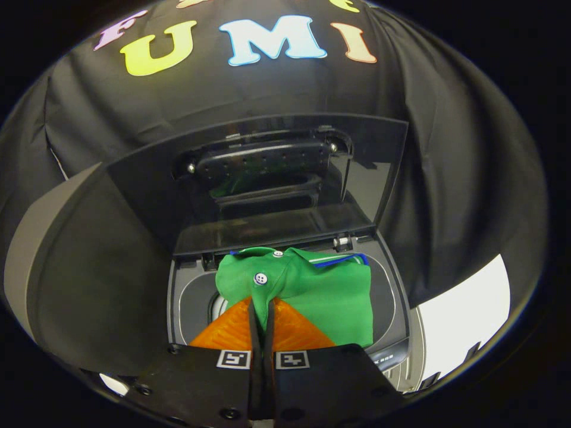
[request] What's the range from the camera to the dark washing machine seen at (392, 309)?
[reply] approx. 23 cm
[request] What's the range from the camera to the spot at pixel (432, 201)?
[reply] approx. 67 cm
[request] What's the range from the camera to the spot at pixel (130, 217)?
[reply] approx. 22 cm
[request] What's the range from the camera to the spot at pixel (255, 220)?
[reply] approx. 27 cm
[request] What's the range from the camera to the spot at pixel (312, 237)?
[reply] approx. 31 cm
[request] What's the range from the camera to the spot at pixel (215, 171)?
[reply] approx. 19 cm
